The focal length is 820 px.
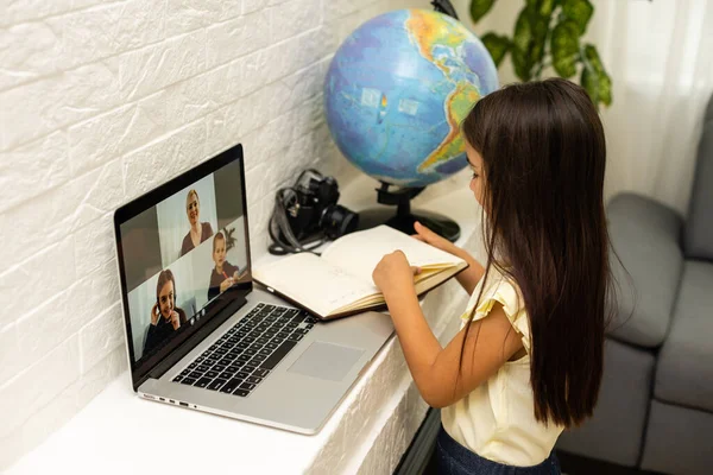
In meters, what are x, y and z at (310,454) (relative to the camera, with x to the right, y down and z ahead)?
(-0.06, 0.27, 1.01)

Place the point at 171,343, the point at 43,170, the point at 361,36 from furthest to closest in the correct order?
1. the point at 361,36
2. the point at 171,343
3. the point at 43,170

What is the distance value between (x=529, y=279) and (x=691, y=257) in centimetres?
125

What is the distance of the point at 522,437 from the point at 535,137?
444 millimetres

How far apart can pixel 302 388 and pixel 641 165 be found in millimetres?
1653

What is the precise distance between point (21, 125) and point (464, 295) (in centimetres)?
104

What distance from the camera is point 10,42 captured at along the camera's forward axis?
91 cm

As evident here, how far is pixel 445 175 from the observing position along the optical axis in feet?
5.18

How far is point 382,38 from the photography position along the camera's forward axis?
4.94 ft

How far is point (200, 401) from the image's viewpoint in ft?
3.58

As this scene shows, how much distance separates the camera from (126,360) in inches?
47.8

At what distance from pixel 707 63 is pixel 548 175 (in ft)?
4.72

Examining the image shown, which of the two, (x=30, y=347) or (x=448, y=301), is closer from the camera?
(x=30, y=347)

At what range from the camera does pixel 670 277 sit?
2.00 metres

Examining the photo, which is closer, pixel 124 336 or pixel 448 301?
pixel 124 336

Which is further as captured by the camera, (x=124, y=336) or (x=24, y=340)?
(x=124, y=336)

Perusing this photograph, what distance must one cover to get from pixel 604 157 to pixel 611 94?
126 cm

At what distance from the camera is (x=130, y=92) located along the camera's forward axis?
1131 mm

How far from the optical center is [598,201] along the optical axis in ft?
3.71

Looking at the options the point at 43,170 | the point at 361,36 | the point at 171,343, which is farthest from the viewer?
the point at 361,36

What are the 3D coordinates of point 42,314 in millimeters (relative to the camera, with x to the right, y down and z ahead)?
(-392, 96, 1022)

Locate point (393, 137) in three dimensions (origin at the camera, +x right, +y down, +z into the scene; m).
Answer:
(0.07, -0.18, 1.49)

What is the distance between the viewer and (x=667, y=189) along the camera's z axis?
7.95 ft
